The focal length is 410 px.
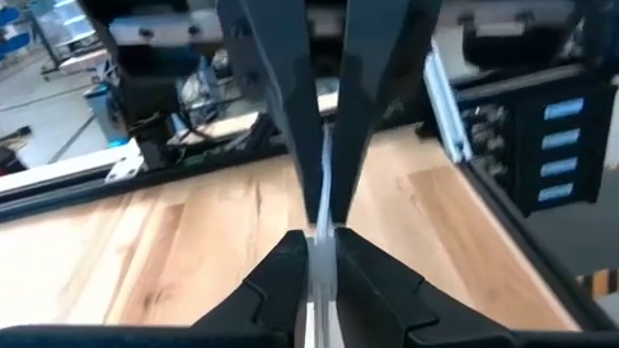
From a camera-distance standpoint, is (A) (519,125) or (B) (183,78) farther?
(A) (519,125)

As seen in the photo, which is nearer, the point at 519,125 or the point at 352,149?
the point at 352,149

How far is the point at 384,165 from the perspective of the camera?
484 mm

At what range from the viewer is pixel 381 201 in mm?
428

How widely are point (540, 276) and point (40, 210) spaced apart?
62.2cm

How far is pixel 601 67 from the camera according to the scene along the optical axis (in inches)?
20.25

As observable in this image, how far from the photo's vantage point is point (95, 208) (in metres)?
0.549

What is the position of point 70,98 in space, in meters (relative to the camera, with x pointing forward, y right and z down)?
(4.352, -2.645, -0.838)

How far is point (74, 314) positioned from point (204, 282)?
5.22 inches

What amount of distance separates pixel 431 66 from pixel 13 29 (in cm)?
499.6

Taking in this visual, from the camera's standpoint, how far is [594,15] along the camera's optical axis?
0.513 meters

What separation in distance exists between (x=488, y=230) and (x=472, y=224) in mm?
15

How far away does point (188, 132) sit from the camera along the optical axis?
60.0cm

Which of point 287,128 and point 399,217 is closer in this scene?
point 287,128

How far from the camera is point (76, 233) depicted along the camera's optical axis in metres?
0.507

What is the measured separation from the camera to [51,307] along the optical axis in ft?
1.294

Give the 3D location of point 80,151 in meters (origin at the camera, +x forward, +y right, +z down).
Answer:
(3.033, -1.761, -0.171)
